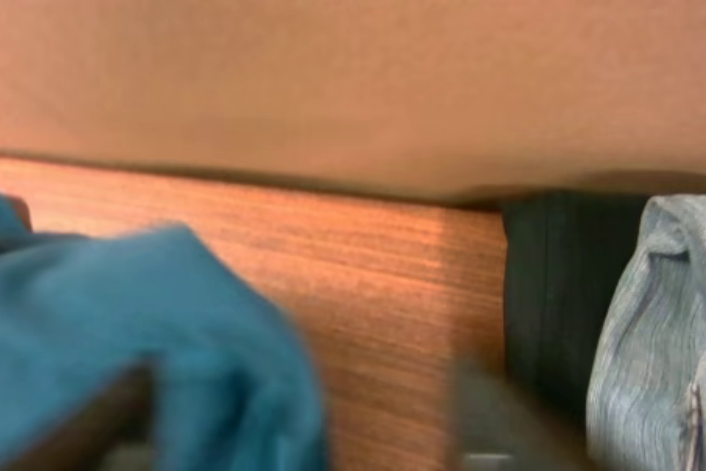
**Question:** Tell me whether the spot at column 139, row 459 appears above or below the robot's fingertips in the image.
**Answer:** below

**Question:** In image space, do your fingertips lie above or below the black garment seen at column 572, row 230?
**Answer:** below

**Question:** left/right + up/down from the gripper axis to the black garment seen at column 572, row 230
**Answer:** right: 11.0 centimeters, then down: 3.6 centimeters

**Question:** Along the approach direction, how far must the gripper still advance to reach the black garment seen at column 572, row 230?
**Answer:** 12.0 centimeters

